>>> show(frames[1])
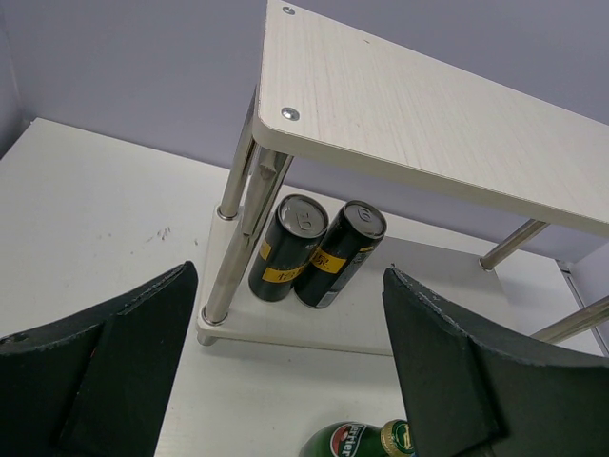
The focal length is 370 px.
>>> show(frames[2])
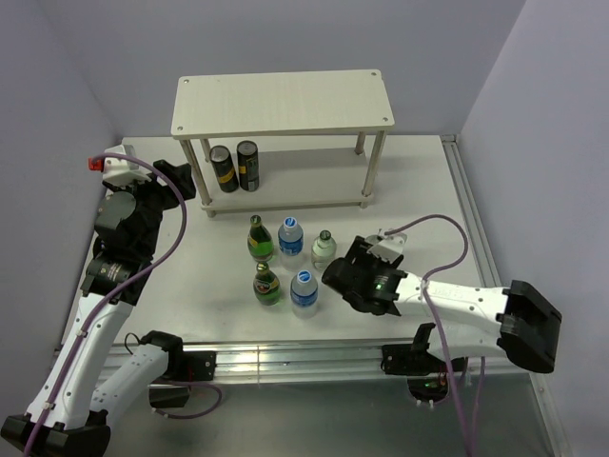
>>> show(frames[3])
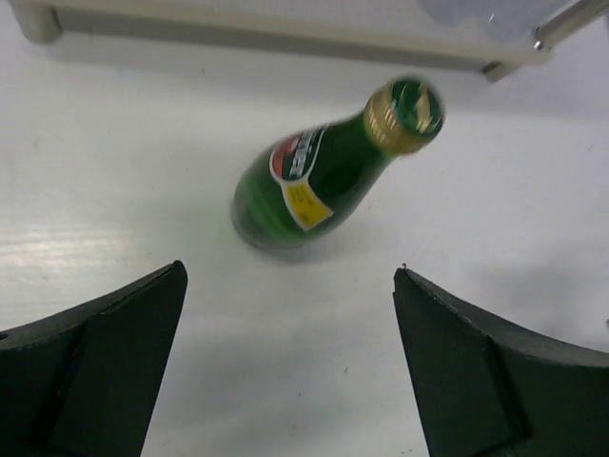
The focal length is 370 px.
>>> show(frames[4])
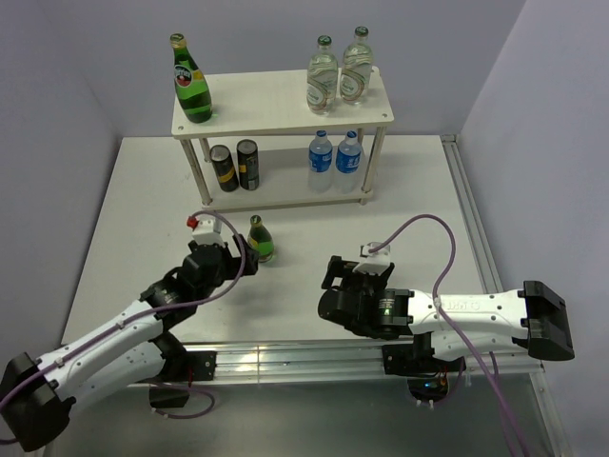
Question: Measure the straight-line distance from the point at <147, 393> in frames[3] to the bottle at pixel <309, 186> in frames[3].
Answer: 0.113 m

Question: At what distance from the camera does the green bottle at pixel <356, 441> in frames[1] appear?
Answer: 0.341 m

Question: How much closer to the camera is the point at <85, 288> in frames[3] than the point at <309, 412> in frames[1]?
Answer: 0.223 m

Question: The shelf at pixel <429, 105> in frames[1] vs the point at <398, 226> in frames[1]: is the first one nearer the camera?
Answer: yes

